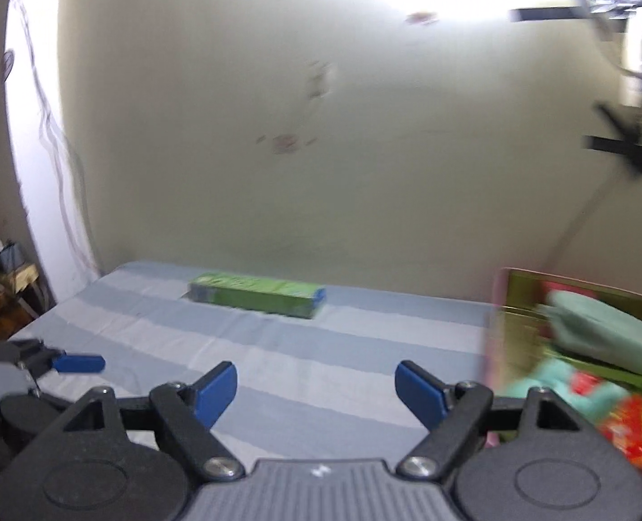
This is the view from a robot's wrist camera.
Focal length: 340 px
The depth of the spot at pixel (342, 15) is 33 centimetres.
From where the picture was taken, the spot at pixel (221, 247) is about 53 centimetres away.
Judging by eye, the spot at pixel (143, 407) is 8 centimetres from the camera.
Going straight from the spot at pixel (531, 326) to the spot at pixel (143, 407) covers 40 centimetres.
Between the spot at pixel (461, 254) and the spot at pixel (531, 326), the nearer to the camera turns out to be the spot at pixel (531, 326).
Judging by eye, the spot at pixel (522, 387) is 20 centimetres from the camera.
